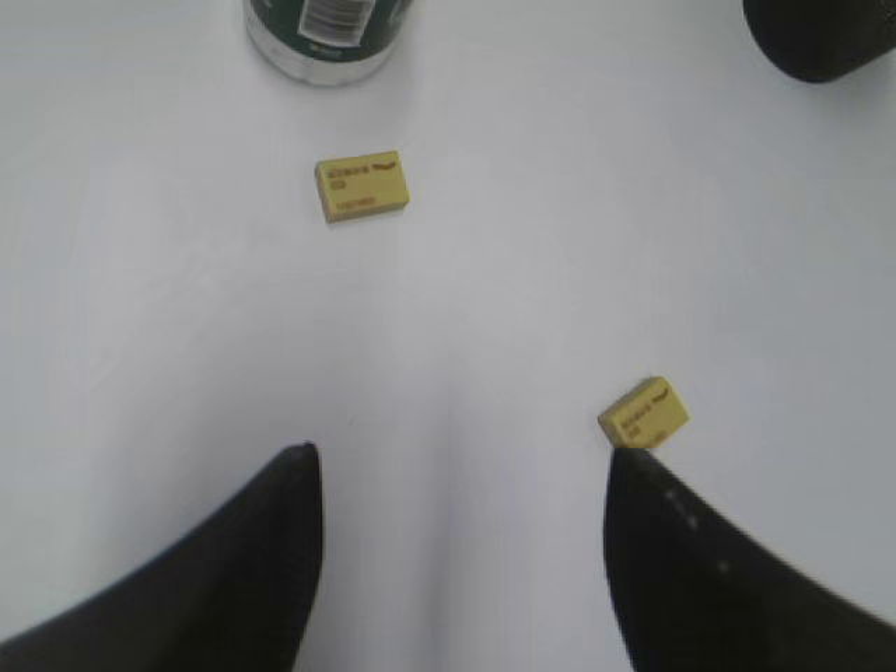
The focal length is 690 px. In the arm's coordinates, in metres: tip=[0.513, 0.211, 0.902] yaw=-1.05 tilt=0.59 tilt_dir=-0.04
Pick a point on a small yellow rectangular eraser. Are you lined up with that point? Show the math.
Small yellow rectangular eraser: at (361, 185)
Spot straight below the gripper: (331, 446)
Error right in the picture ≈ 0.007 m
Error up in the picture ≈ 0.094 m
Picture right, in the arm's axes = (cos(yaw), sin(yaw)) = (cos(-1.05), sin(-1.05)) = (0.498, -0.867)
Picture up, in the arm's axes = (-sin(yaw), cos(yaw)) = (0.867, 0.498)
Move = error right * picture right + error up * picture up = 0.007 * (0.498, -0.867) + 0.094 * (0.867, 0.498) = (0.085, 0.041) m
Target = tip + move = (0.513, 0.211) + (0.085, 0.041) = (0.598, 0.252) m
Distance to move = sqrt(0.085^2 + 0.041^2) = 0.094 m
Lined up (within 0.02 m)? 0.094 >= 0.02, so no
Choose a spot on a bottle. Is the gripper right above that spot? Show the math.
Bottle: at (328, 42)
Spot straight below the gripper: (331, 446)
Error right in the picture ≈ -0.011 m
Error up in the picture ≈ 0.132 m
Picture right, in the arm's axes = (cos(yaw), sin(yaw)) = (cos(-1.05), sin(-1.05)) = (0.498, -0.867)
Picture up, in the arm's axes = (-sin(yaw), cos(yaw)) = (0.867, 0.498)
Move = error right * picture right + error up * picture up = -0.011 * (0.498, -0.867) + 0.132 * (0.867, 0.498) = (0.109, 0.075) m
Target = tip + move = (0.513, 0.211) + (0.109, 0.075) = (0.622, 0.286) m
Distance to move = sqrt(0.109^2 + 0.075^2) = 0.132 m
Lined up (within 0.02 m)? 0.132 >= 0.02, so no
